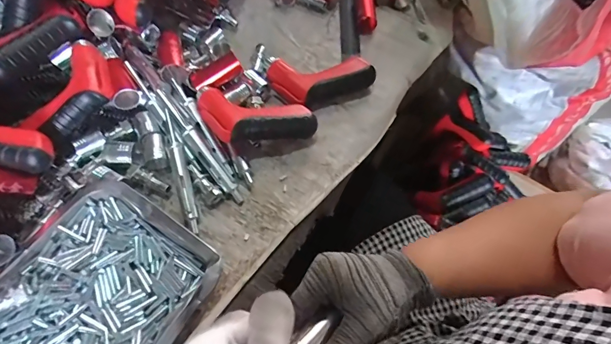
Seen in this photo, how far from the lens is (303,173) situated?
0.434 m

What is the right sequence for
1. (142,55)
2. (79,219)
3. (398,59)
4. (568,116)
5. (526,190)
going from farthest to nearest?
(526,190)
(568,116)
(398,59)
(142,55)
(79,219)

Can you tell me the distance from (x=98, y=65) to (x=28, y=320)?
27.0cm

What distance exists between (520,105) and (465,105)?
93 mm

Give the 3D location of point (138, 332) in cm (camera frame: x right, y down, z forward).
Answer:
(-15.1, 14.5, 32.7)

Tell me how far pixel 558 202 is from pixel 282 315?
1.045 ft

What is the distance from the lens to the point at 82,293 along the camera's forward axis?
0.334 metres

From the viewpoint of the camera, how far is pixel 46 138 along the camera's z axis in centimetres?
36.8

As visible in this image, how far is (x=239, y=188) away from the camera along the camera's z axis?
0.414 m

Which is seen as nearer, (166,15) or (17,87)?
(17,87)

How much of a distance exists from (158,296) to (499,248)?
325 millimetres

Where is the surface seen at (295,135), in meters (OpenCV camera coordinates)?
(-0.012, -0.043, 0.435)

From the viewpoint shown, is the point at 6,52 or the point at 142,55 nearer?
the point at 6,52

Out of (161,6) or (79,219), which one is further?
(161,6)

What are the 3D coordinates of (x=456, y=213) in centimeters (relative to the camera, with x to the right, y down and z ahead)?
(27.4, 7.5, 67.5)

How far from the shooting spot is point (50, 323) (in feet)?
1.063

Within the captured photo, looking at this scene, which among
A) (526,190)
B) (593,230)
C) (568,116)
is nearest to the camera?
(593,230)

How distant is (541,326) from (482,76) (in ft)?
1.851

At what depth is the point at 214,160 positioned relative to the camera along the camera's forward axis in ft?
1.344

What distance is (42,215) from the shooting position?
14.57 inches

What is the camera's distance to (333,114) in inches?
18.77

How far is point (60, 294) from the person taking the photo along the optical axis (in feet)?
1.082

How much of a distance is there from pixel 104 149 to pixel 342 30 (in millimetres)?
367
